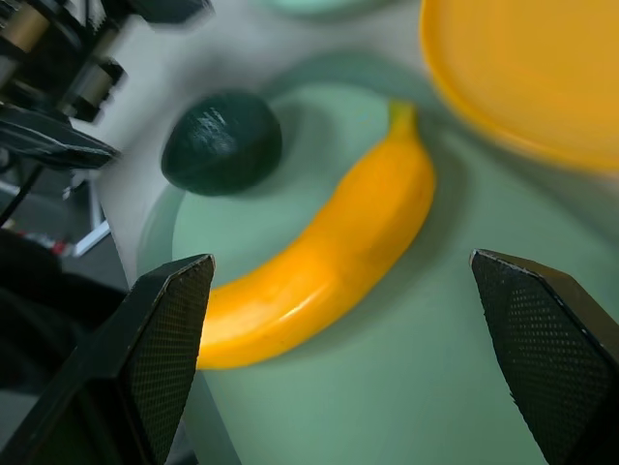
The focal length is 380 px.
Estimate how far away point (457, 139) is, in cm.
16.8
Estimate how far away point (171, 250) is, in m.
0.235
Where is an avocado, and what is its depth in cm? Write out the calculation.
Location: (222, 149)
Edge pixels: (169, 181), (272, 112)
Size in pixels = √((272 − 169)² + (181 − 112)²) = 124 px
Physical size ≈ 6.6 cm
Distance from the camera = focal length × physical size / size in pixels = 380 × 6.6 / 124 = 20.2 cm
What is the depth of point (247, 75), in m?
0.258
